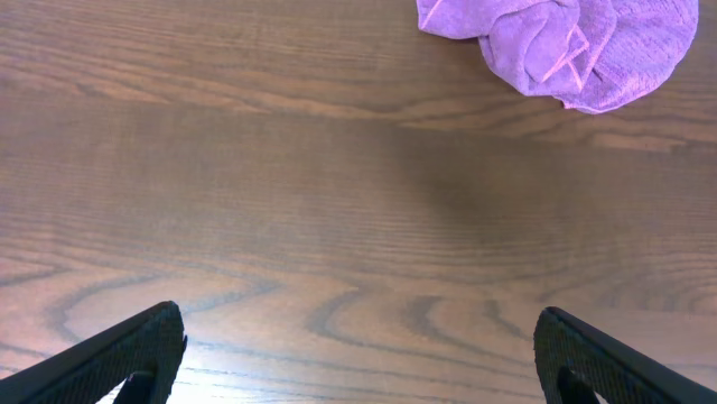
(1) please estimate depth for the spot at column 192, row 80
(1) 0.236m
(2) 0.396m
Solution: 2
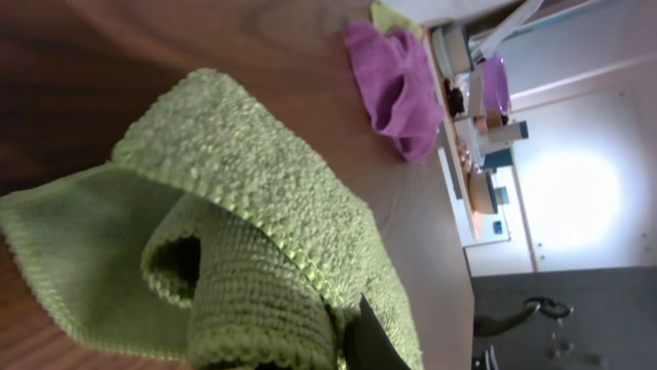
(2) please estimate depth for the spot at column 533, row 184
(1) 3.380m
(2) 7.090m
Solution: 1
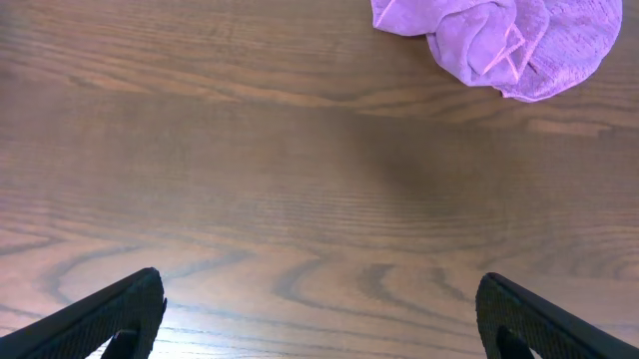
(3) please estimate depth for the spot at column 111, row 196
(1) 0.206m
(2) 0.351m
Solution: 2
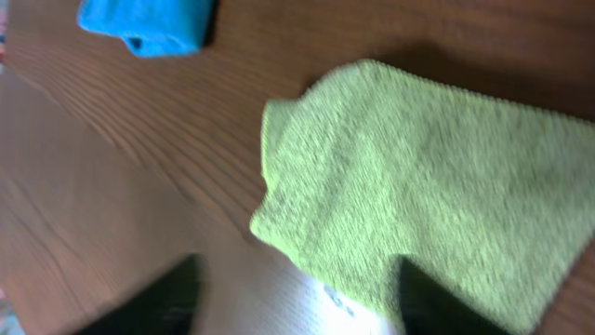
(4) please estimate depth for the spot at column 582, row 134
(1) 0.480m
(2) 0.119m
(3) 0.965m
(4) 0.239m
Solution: 2
